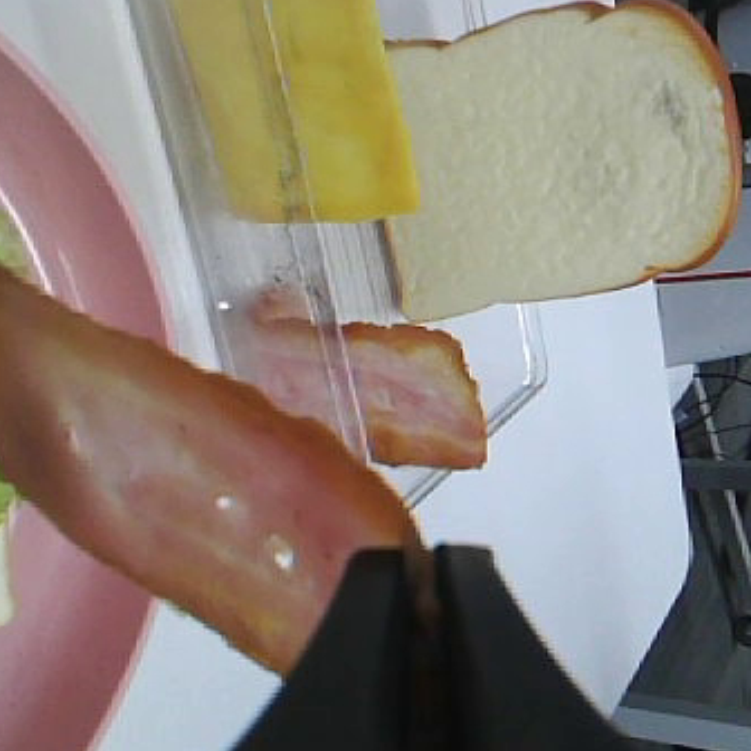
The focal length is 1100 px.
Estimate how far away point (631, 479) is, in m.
0.662
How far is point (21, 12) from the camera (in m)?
0.292
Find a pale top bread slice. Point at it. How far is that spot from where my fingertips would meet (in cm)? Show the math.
Where the fingertips would meet: pixel (411, 625), depth ≈ 12.1 cm
Pale top bread slice: pixel (577, 126), depth ≈ 38.1 cm
Forward = object depth - fingertip depth = 38.1 - 12.1 = 26.0 cm
Right of the fingertips ≈ 5.7 cm
Down from the fingertips ≈ -10.4 cm
Distance = √(forward² + right² + down²) = √(26.0² + 5.7² + (-10.4)²) = 28.6 cm
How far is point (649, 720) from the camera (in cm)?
210.9
